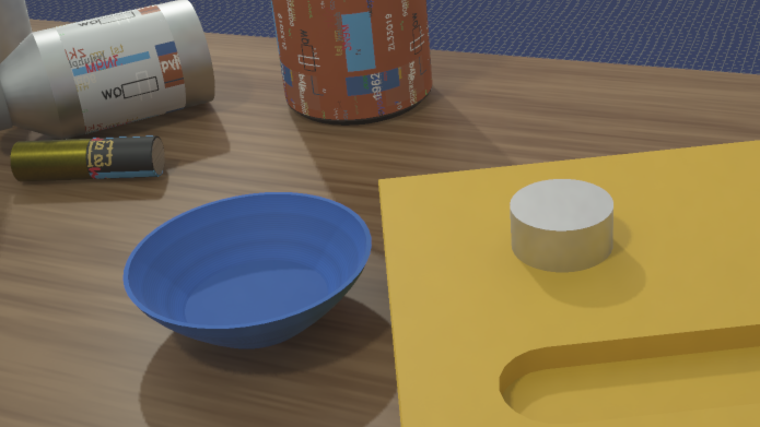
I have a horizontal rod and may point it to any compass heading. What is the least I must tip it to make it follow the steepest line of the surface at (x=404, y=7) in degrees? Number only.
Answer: 90
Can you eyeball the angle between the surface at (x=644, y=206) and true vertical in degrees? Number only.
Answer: 90
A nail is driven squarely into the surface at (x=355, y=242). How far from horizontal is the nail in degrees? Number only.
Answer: 35
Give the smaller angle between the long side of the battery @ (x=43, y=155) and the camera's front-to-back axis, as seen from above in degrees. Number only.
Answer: 81
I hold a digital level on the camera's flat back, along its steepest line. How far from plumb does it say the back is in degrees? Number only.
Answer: 30
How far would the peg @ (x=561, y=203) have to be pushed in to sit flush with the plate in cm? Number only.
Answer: 1.4
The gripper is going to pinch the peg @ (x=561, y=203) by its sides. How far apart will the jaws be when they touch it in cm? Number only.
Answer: 3.1
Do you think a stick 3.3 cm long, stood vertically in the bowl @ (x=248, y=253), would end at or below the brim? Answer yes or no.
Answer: no
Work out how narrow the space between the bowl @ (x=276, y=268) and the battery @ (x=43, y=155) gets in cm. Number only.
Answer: 7.9
